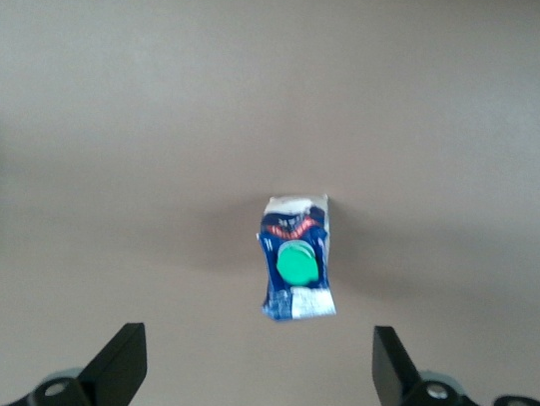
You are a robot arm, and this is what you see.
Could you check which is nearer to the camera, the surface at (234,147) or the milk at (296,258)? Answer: The milk at (296,258)
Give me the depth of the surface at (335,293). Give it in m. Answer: 0.517 m
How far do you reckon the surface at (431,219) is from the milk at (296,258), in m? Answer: 0.254 m
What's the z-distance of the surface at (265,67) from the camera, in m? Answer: 0.476 m
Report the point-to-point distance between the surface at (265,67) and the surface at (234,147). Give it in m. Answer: 0.107 m
